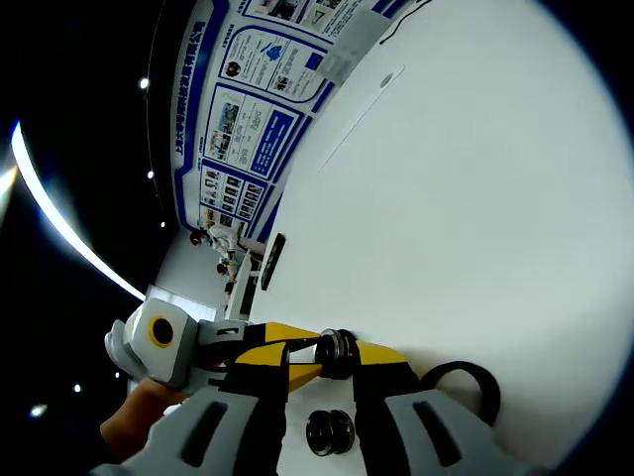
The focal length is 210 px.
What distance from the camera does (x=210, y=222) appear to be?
12.355 feet

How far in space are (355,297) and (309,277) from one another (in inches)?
4.83

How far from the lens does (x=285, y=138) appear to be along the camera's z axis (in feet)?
7.251

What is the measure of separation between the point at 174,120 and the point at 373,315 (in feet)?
10.204

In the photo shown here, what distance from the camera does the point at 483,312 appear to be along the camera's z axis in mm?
73

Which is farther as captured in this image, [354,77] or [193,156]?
[193,156]

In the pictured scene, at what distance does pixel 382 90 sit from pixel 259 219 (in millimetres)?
3518

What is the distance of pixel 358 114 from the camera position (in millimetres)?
365

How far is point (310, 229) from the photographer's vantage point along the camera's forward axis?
1.202 feet

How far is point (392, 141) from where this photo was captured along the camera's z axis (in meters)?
0.207

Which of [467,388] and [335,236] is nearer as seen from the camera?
[467,388]

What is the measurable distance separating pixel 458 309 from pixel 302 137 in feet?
8.155

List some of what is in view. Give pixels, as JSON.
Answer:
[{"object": "ring", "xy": [465, 381]}]

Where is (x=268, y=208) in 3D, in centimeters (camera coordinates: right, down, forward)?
(-85.0, -59.8, 331.8)

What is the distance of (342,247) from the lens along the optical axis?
235 mm

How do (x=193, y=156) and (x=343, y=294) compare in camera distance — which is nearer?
(x=343, y=294)

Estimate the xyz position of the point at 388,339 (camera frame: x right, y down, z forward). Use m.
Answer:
(0.045, 0.062, 0.124)

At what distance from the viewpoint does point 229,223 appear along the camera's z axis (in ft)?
12.256
